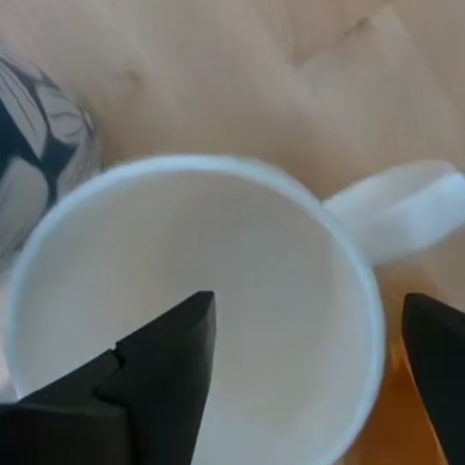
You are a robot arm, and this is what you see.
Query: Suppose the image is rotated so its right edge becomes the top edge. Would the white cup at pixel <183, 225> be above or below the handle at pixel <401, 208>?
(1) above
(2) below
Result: (2) below
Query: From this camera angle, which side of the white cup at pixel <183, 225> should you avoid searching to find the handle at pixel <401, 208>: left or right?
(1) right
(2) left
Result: (2) left
